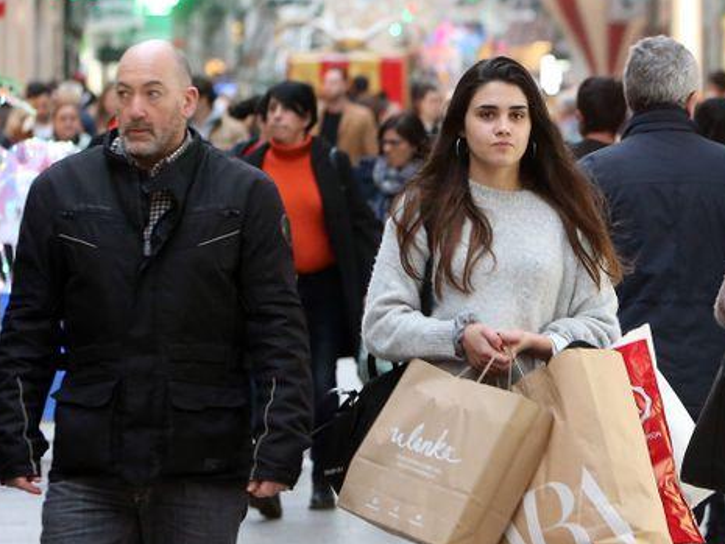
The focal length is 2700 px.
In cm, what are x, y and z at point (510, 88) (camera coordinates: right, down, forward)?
(33, -41, 608)

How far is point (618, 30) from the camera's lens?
2191 inches

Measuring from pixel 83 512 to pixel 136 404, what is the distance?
27 cm

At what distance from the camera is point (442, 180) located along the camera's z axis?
6.13 m

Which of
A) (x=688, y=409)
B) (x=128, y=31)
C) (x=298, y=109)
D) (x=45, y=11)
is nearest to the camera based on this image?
(x=688, y=409)

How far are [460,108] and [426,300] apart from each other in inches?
17.6

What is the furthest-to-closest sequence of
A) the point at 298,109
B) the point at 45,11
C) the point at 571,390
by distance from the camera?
the point at 45,11 > the point at 298,109 > the point at 571,390

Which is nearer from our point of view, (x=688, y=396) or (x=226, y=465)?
(x=226, y=465)

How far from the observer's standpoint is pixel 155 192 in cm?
578

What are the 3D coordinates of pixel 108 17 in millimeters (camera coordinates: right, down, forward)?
(-5341, -5350, 57285)

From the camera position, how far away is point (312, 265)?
11.5 meters

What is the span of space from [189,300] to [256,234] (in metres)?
0.21

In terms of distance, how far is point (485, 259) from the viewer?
603 centimetres

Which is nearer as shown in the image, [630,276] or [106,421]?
[106,421]

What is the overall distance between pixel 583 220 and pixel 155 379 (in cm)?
110

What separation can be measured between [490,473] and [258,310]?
2.06ft

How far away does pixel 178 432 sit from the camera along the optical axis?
18.6 feet

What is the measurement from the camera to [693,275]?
7476mm

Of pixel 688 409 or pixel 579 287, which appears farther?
pixel 688 409

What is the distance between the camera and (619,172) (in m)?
7.52

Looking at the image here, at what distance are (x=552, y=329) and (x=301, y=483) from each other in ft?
22.4

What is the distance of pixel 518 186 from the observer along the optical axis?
20.3 ft

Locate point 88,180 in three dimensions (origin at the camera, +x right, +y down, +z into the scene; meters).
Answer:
(-0.59, -0.20, 5.82)
